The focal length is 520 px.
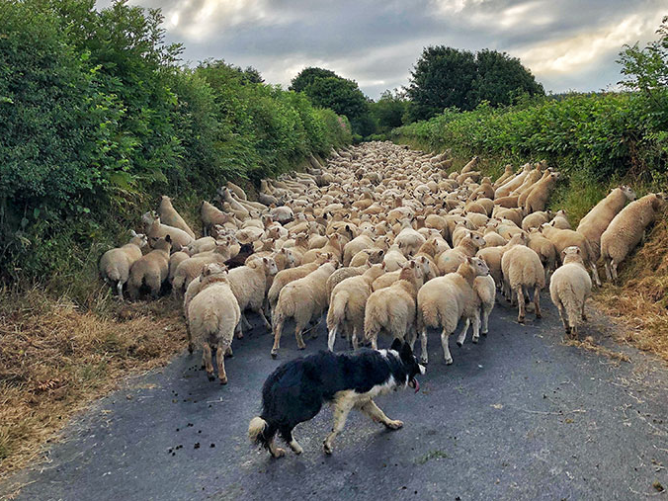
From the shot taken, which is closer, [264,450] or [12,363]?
[264,450]

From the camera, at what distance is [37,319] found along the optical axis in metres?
7.10

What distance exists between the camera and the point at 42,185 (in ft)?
26.0

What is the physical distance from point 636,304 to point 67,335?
27.1ft

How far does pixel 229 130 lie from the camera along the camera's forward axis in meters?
18.4

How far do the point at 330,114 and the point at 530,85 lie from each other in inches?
1457

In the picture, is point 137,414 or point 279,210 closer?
point 137,414

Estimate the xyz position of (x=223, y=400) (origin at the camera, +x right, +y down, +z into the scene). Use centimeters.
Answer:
(-128, 175, 613)

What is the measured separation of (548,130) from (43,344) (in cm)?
1393

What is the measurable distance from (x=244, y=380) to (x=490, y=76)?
2949 inches

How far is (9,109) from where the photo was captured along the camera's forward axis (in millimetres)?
7361

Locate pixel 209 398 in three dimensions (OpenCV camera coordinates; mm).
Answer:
(-1453, 1745, 6193)

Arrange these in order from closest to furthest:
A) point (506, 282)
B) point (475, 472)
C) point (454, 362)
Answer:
point (475, 472), point (454, 362), point (506, 282)

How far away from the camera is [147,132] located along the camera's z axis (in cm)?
1189

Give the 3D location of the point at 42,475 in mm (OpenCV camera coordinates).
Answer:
(-2584, 2006, 4764)

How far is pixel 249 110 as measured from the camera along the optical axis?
75.9ft

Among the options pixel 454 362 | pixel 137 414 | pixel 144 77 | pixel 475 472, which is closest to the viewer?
pixel 475 472

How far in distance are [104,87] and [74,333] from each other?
6.03 m

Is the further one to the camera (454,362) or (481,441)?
(454,362)

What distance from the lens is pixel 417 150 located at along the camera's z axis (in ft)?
163

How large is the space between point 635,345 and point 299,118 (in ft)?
94.4

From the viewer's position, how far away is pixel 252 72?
63.5 meters

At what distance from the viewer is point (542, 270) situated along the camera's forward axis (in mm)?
8273
